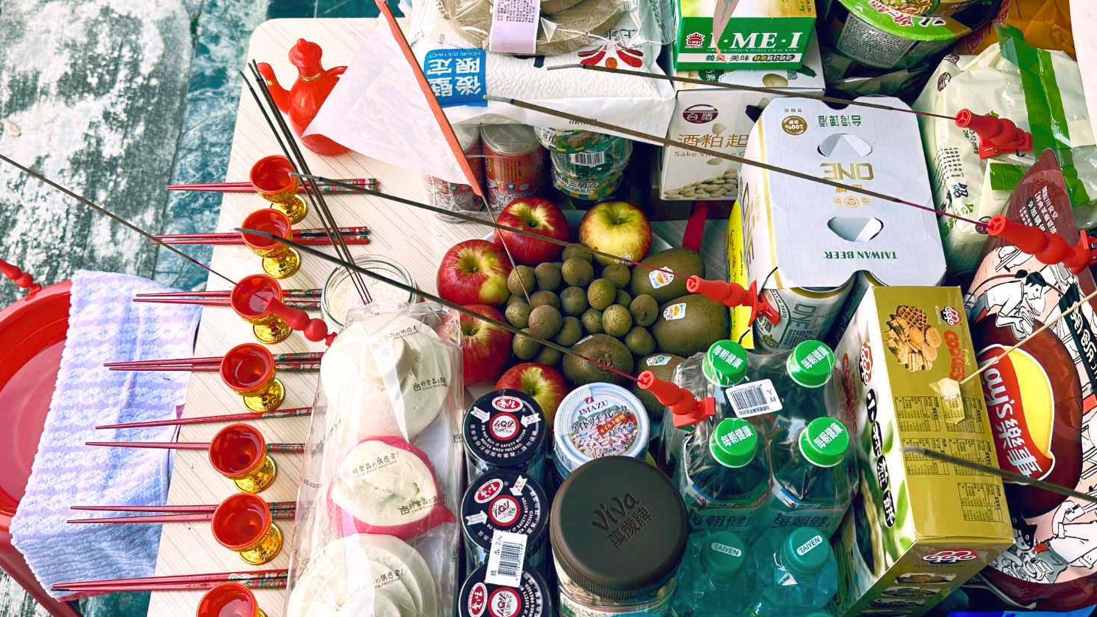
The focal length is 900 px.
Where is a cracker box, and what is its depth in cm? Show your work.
Location: (898, 483)
Edge pixels: (909, 287), (915, 616)
Span in pixels = √((915 - 909)² + (616 - 287)²) = 329 px
Real span ≈ 22.2 cm
Depth = focal length · real span / span in pixels = 900 · 22.2 / 329 = 60.7 cm
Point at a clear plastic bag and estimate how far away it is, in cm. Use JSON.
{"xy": [378, 524], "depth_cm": 66.6}
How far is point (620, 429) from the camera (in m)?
0.679
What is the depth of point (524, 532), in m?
0.632
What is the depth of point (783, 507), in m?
0.643
